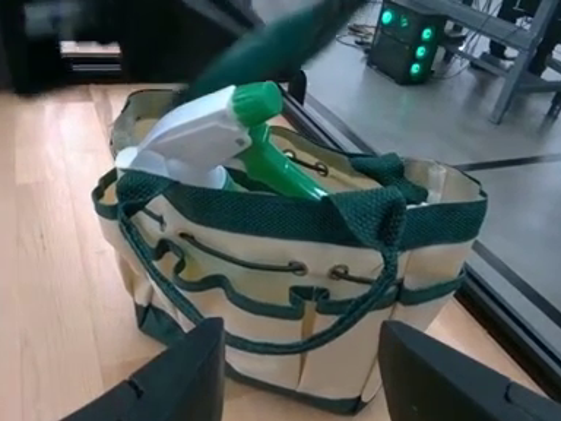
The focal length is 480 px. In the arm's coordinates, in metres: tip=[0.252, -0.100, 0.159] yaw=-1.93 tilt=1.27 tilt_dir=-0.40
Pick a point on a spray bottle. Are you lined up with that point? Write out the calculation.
Spray bottle: pixel (215, 130)
Spot straight below the gripper: below the picture
Offset right in the picture: about -0.030 m
Offset up in the picture: about 0.095 m
Picture right, in the arm's axes = (cos(yaw), sin(yaw)) = (cos(-1.93), sin(-1.93)) = (-0.352, -0.936)
Picture up, in the arm's axes = (-sin(yaw), cos(yaw)) = (0.936, -0.352)
Move = offset right * picture right + offset up * picture up = -0.030 * (-0.352, -0.936) + 0.095 * (0.936, -0.352) = (0.099, -0.005) m
Target = tip + move = (0.252, -0.100) + (0.099, -0.005) = (0.351, -0.105) m
Length of the move = sqrt(0.099^2 + (-0.005)^2) = 0.099 m
Lined up (within 0.02 m)? 0.099 >= 0.02, so no
